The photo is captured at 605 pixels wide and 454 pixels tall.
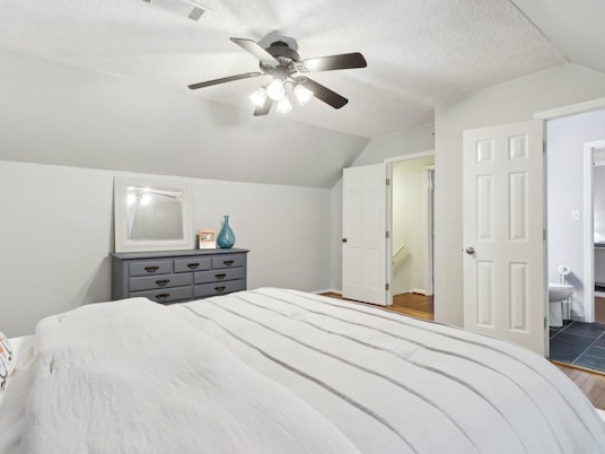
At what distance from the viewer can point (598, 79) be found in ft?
8.18

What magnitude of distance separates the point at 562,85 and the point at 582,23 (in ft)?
3.45

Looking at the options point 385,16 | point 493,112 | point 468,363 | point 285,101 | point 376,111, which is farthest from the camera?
point 376,111

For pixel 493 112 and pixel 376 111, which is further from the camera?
pixel 376 111

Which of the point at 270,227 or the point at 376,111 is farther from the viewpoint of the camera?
the point at 270,227

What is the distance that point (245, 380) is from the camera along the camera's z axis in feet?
2.95

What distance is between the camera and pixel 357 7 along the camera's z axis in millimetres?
1932

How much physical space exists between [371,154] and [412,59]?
92.3 inches

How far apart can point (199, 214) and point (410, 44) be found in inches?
115

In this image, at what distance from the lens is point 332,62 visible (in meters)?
2.00

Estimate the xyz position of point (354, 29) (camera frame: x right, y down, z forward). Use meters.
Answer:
(0.34, -1.28, 2.16)

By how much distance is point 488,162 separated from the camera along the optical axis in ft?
9.93

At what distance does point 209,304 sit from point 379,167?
3.35 m

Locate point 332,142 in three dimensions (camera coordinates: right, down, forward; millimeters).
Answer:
(414, -1147, 4531)

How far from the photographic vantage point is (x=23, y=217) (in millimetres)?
3085

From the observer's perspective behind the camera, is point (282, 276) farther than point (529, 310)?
Yes

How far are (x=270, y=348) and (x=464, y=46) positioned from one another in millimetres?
2437

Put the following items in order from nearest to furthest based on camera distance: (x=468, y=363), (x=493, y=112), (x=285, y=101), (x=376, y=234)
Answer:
(x=468, y=363) < (x=285, y=101) < (x=493, y=112) < (x=376, y=234)

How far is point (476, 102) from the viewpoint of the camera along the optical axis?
3.17 m

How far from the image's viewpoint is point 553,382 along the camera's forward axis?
43.8 inches

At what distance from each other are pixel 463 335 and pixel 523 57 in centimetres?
235

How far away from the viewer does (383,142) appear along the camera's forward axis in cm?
469

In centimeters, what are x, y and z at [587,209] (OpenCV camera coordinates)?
(329, -20, 374)
